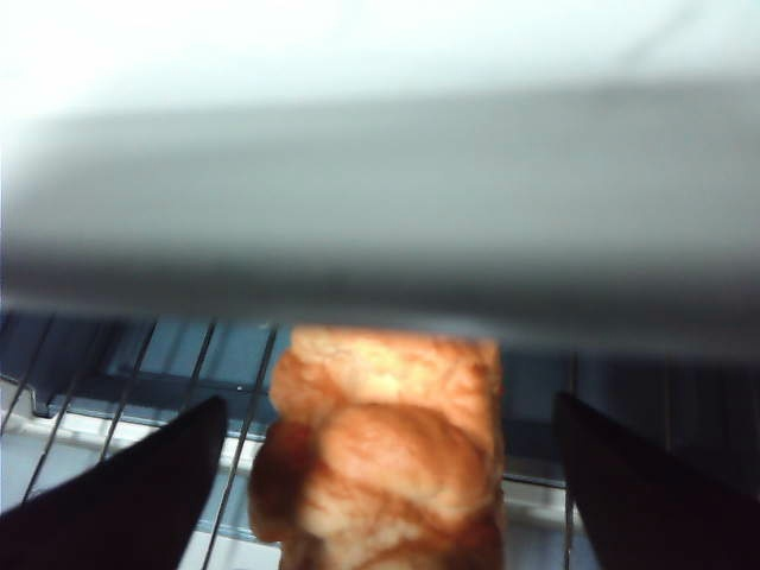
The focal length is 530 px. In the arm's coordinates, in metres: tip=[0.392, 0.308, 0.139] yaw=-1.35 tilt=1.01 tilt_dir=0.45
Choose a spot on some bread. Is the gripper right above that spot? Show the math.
Bread: at (386, 464)
Where the gripper would land: (393, 411)
Offset right in the picture ≈ 0.005 m
Offset up in the picture ≈ -0.018 m
Picture right, in the arm's axes = (cos(yaw), sin(yaw)) = (cos(-1.35), sin(-1.35)) = (0.219, -0.976)
Picture up, in the arm's axes = (-sin(yaw), cos(yaw)) = (0.976, 0.219)
Move = offset right × picture right + offset up × picture up = 0.005 × (0.219, -0.976) + (-0.018) × (0.976, 0.219) = (-0.016, -0.009) m
New position = tip + move = (0.392, 0.308) + (-0.016, -0.009) = (0.376, 0.299) m
Distance to move = √((-0.016)² + (-0.009)²) = 0.018 m
Lined up (within 0.02 m)? 0.018 < 0.02, so yes
